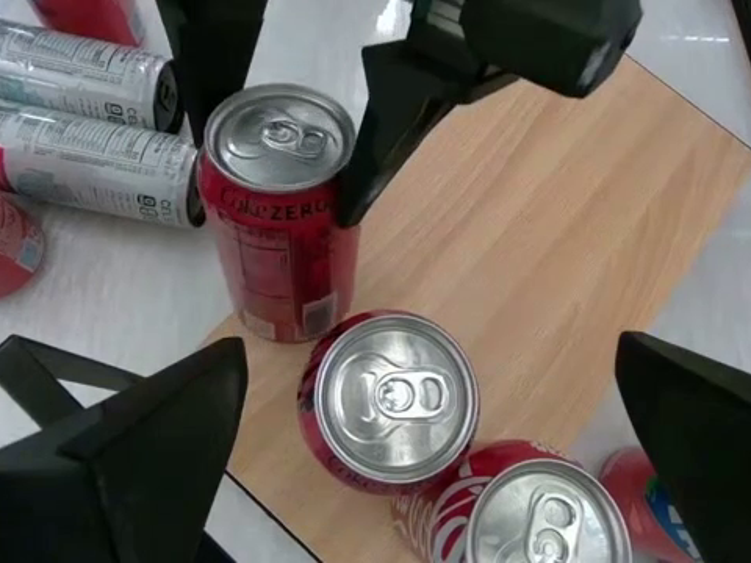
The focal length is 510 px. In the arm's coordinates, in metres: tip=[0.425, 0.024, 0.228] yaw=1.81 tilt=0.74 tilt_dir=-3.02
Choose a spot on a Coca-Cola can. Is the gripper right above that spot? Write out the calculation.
Coca-Cola can: at (388, 383)
Spot straight below the gripper: (395, 407)
Error right in the picture ~ -0.002 m
Error up in the picture ~ 0.007 m
Picture right, in the arm's axes = (cos(yaw), sin(yaw)) = (cos(1.81), sin(1.81)) = (-0.237, 0.972)
Picture up, in the arm's axes = (-sin(yaw), cos(yaw)) = (-0.972, -0.237)
Move = error right * picture right + error up * picture up = -0.002 * (-0.237, 0.972) + 0.007 * (-0.972, -0.237) = (-0.006, -0.004) m
New position = tip + move = (0.425, 0.024) + (-0.006, -0.004) = (0.419, 0.020) m
Distance to move = sqrt((-0.006)**2 + (-0.004)**2) = 0.007 m
Lined up (within 0.02 m)? 0.007 < 0.02, so yes
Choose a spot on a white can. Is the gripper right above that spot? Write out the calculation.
White can: at (93, 164)
Spot straight below the gripper: (395, 407)
Error right in the picture ~ -0.166 m
Error up in the picture ~ 0.148 m
Picture right, in the arm's axes = (cos(yaw), sin(yaw)) = (cos(1.81), sin(1.81)) = (-0.237, 0.972)
Picture up, in the arm's axes = (-sin(yaw), cos(yaw)) = (-0.972, -0.237)
Move = error right * picture right + error up * picture up = -0.166 * (-0.237, 0.972) + 0.148 * (-0.972, -0.237) = (-0.105, -0.196) m
New position = tip + move = (0.425, 0.024) + (-0.105, -0.196) = (0.320, -0.172) m
Distance to move = sqrt((-0.105)**2 + (-0.196)**2) = 0.222 m
Lined up (within 0.02 m)? 0.222 >= 0.02, so no
